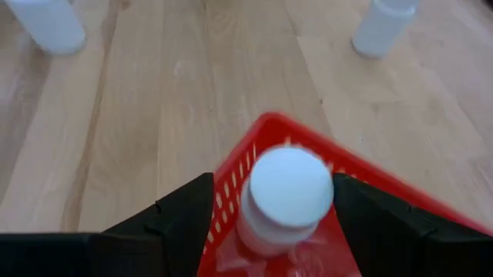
The left-right offset of the bottle @ (x=389, y=15) with respect to the end effector is 120 mm right.
Seen from the wrist camera, the red basket @ (x=274, y=131) is offset from the fingertips by 5 mm right.
Measured left/right from the fingertips, the white cap @ (x=291, y=188) sits 8 mm right.
